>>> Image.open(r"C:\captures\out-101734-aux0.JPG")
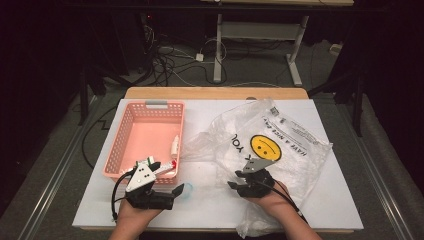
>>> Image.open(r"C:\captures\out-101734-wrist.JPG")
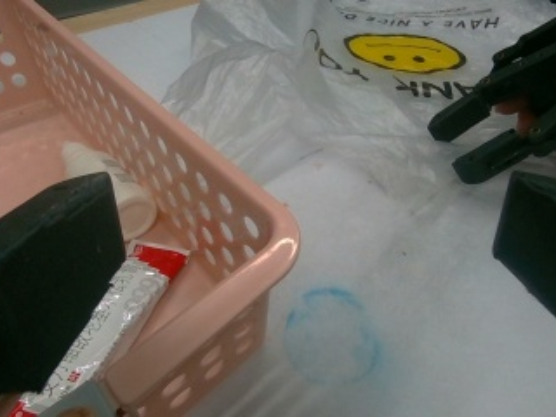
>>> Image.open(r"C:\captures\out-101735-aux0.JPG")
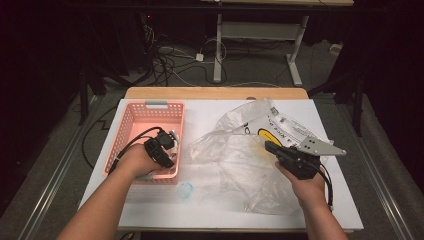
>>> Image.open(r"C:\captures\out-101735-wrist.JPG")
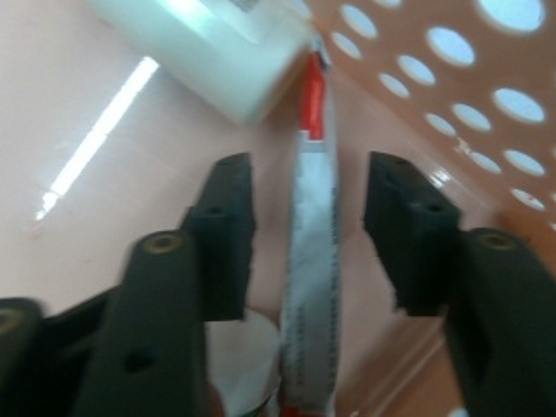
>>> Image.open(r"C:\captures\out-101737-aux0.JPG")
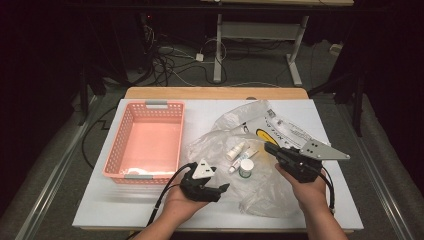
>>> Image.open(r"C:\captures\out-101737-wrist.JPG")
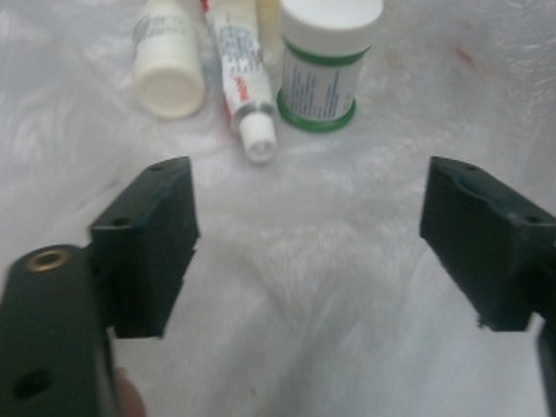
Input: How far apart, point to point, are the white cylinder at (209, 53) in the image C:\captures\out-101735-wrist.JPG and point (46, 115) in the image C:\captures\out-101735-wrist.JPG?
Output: approx 6.3 cm
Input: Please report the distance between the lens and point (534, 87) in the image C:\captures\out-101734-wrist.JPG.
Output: It's roughly 23.0 cm from the lens.
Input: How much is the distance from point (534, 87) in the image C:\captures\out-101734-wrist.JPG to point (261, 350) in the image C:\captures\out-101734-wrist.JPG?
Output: I get 22.7 cm.
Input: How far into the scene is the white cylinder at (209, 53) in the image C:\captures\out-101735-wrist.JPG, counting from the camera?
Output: I'd estimate 8.3 cm.
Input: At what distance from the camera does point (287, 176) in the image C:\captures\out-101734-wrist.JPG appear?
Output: The camera is 25.2 cm from point (287, 176) in the image C:\captures\out-101734-wrist.JPG.
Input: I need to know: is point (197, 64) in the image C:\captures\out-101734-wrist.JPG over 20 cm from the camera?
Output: yep
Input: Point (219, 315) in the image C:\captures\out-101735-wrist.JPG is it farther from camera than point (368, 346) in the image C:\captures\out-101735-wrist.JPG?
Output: nope
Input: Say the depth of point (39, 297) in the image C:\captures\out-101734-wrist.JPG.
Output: The depth is 6.2 cm.
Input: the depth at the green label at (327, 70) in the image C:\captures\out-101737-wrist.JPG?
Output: Depth: 15.1 cm.
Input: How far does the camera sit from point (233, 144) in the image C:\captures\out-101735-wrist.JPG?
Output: Point (233, 144) in the image C:\captures\out-101735-wrist.JPG sits about 11.4 cm away.
